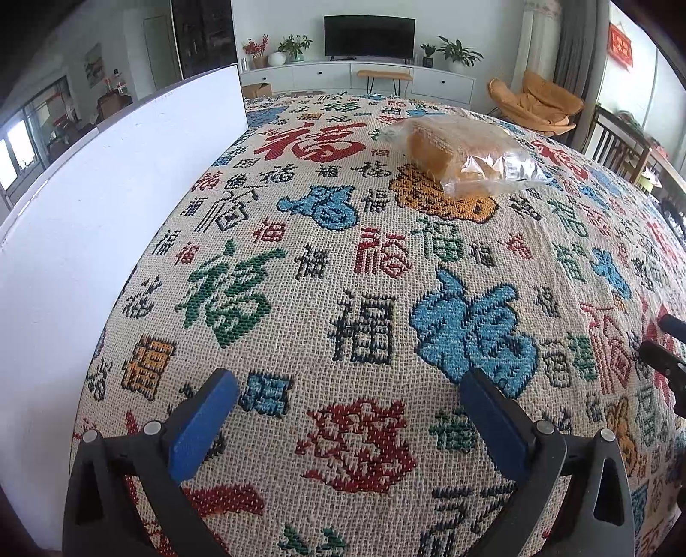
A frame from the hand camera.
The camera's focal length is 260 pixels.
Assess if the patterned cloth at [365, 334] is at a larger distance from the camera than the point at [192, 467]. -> Yes.
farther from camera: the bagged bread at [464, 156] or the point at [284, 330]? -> bagged bread at [464, 156]
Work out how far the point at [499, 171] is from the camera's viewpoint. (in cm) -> 15.5
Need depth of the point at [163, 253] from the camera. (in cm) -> 15.7
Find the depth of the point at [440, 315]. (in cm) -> 12.8
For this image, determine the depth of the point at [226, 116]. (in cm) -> 22.8
